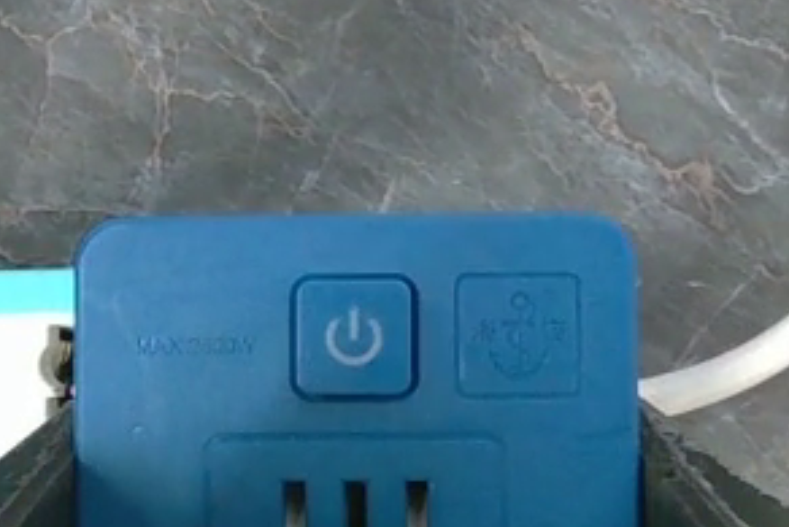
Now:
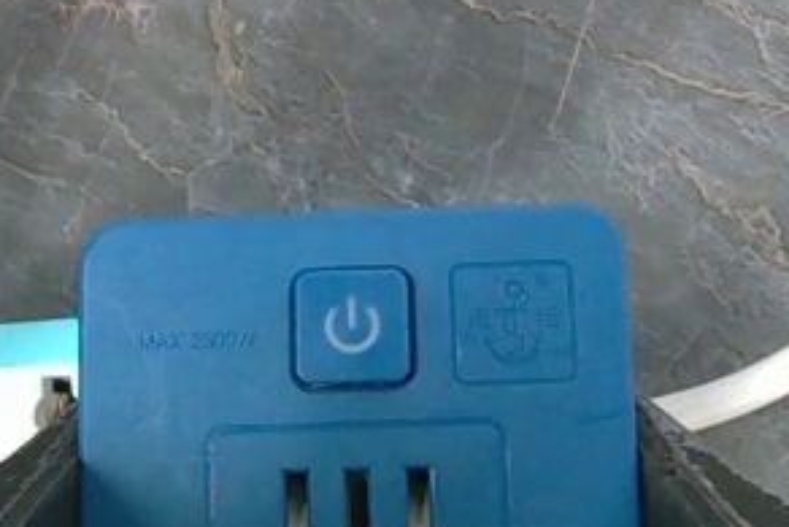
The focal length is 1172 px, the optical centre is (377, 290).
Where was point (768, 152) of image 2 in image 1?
[608, 29]
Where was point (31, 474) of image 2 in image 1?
on the gripper
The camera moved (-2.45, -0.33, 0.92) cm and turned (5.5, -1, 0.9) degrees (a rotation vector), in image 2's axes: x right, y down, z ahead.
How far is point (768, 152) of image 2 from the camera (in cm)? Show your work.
Match in image 1: (608, 29)
Lens distortion: small
With the camera's turn undone = (608, 29) rotated by (-5.5, 1, -0.9) degrees = (622, 141)
Disparity in x = 622 - 768 = -146 px
Pixels from centre = 622 - 377 = 245 px
Depth = (focal length * move right - pixels from centre * move ahead) / disparity = (1172 * (-2.45) - 245 * 0.92) / (-146) = (-2871.4 - 225.4) / (-146) = -3096.8 / (-146) = 21.2 cm
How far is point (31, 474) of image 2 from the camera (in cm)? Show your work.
Match in image 1: it moves with the camera, so can't triangulate
Estimated depth ~ 11.5 cm
